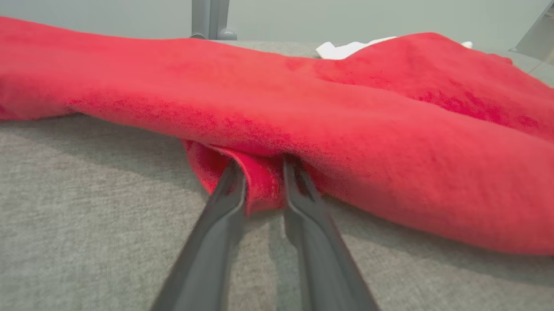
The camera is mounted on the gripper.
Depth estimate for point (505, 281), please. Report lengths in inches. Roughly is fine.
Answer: About 4in.
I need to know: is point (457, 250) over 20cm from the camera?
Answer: no
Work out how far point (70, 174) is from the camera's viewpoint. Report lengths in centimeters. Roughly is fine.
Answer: I'd say 9cm.
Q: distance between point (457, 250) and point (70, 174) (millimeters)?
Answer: The distance is about 147mm.
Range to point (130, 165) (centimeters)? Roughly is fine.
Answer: About 10cm.
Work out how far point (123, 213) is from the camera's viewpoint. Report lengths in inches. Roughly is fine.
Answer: Close to 4in.
